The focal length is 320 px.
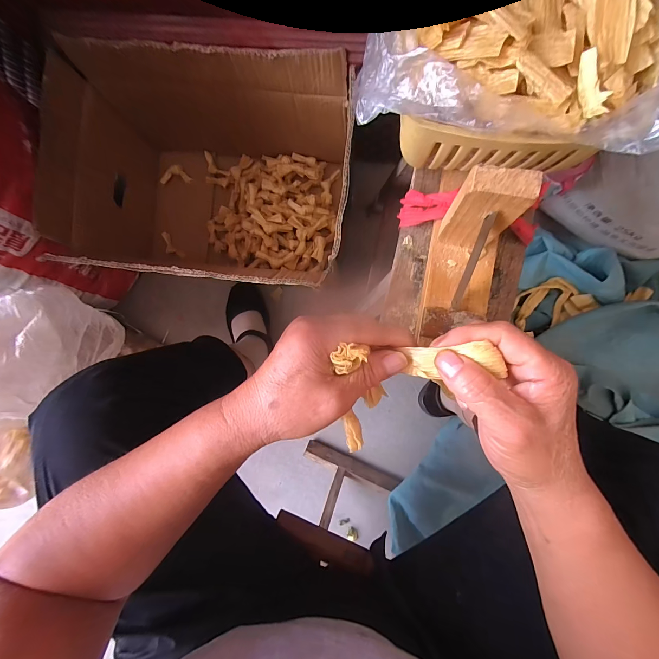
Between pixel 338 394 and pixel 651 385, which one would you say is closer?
pixel 338 394

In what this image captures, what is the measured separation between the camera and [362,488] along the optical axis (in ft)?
2.27

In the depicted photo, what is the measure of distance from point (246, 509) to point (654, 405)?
68.1 centimetres

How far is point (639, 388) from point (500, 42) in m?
0.61

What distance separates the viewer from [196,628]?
0.30 m

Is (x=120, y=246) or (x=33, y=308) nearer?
(x=33, y=308)

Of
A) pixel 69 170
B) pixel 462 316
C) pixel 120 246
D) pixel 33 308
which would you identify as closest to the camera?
pixel 462 316

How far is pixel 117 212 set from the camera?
1.957 feet

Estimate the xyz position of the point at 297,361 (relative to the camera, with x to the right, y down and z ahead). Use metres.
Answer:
(-0.020, 0.020, 0.195)

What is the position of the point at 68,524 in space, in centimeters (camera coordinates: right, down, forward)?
(-16.8, 12.6, 20.3)

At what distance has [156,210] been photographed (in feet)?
2.22

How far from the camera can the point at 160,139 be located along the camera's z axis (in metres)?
0.63

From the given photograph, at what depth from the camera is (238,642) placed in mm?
231

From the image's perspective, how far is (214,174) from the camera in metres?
0.68

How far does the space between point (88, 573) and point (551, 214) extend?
799 millimetres

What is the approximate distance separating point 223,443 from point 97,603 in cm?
15.0

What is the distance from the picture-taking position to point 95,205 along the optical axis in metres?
0.55

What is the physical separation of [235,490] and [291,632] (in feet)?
0.53

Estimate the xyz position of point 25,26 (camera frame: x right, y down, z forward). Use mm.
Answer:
(-427, -426, 444)

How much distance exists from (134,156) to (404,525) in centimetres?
85.0

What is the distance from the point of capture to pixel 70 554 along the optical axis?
0.646ft

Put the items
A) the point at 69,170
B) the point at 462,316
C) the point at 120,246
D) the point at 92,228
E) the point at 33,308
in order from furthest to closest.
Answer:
the point at 120,246 > the point at 92,228 > the point at 69,170 > the point at 33,308 > the point at 462,316

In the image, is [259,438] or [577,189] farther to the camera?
[577,189]
